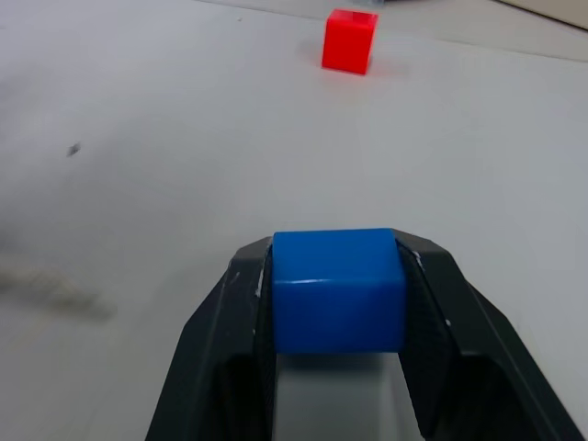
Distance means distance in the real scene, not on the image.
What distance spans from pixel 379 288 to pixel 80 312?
7.5 centimetres

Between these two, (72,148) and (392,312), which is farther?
(72,148)

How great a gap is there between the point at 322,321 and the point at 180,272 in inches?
1.93

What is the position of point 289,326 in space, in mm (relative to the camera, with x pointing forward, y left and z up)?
(78, 1, -24)

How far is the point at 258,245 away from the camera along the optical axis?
0.278 feet

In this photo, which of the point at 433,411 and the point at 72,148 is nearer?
the point at 433,411

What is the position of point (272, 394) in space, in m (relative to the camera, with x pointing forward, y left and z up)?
(0.070, 0.004, -0.034)

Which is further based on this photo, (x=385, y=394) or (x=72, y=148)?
(x=72, y=148)

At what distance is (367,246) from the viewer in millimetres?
81

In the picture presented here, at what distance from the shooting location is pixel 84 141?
0.152 metres

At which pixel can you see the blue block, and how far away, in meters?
(338, 287), 0.075 meters

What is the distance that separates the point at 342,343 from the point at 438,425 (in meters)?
0.024

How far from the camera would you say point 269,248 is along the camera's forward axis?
0.082 metres

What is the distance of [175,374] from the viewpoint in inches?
2.35

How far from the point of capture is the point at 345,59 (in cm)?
20.3

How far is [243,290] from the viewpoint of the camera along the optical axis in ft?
0.220

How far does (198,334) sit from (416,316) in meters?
0.042

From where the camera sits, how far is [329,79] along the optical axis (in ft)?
0.673
